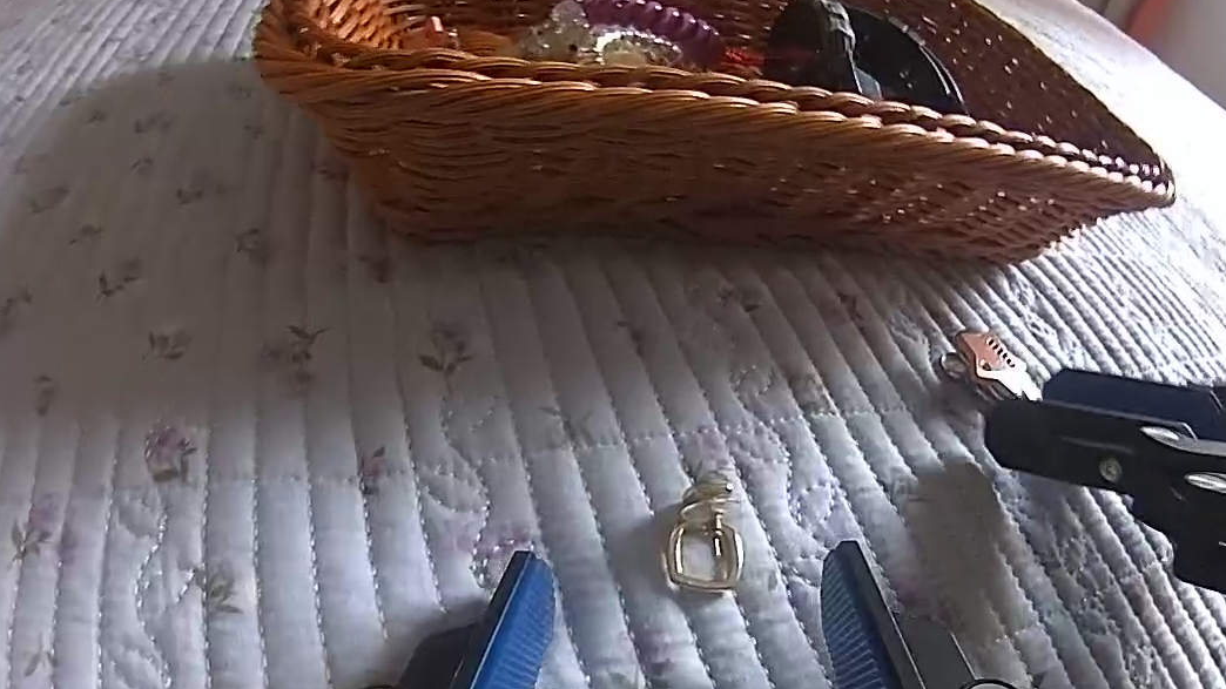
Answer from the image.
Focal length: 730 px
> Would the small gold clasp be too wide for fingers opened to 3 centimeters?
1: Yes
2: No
2
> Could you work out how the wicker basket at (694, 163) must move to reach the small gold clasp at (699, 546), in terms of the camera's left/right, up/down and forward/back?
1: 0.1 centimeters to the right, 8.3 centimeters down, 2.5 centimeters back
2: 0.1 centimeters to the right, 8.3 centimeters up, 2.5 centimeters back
1
